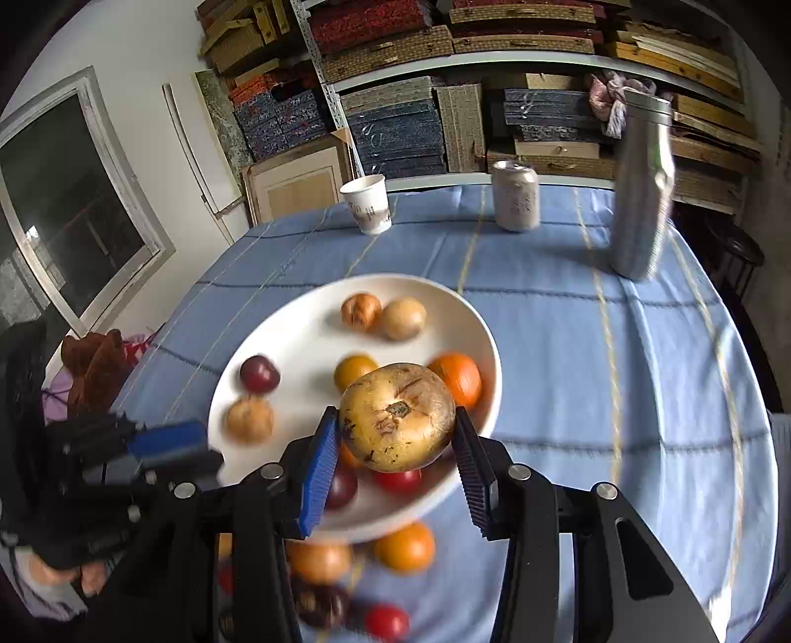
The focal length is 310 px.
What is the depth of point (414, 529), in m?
0.15
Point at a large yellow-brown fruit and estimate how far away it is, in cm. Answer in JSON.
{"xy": [399, 409], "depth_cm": 10.6}
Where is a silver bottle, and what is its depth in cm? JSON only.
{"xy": [638, 213], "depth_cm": 22.2}
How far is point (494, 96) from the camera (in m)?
0.91
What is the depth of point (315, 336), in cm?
31.4
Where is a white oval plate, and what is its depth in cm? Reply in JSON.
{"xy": [306, 338], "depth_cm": 31.4}
